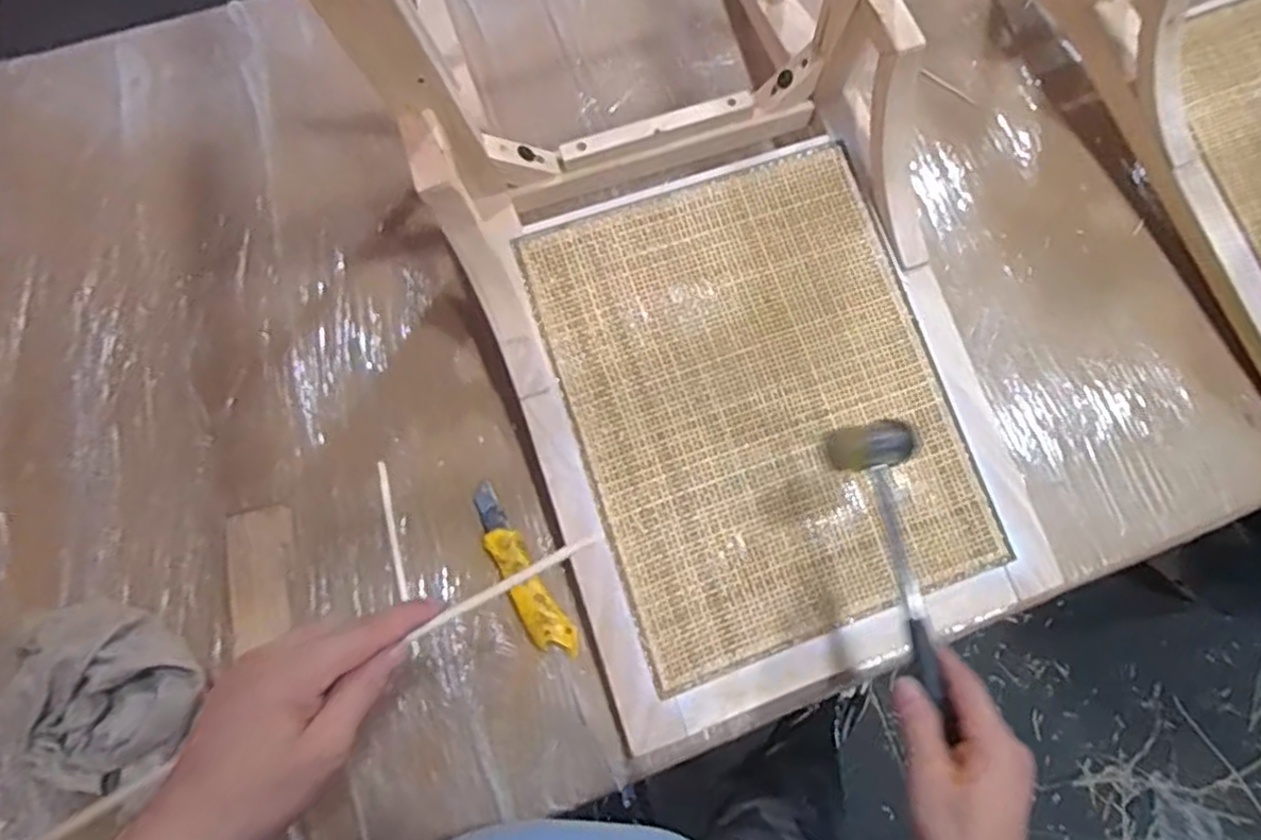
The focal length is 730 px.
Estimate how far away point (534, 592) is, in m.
0.683
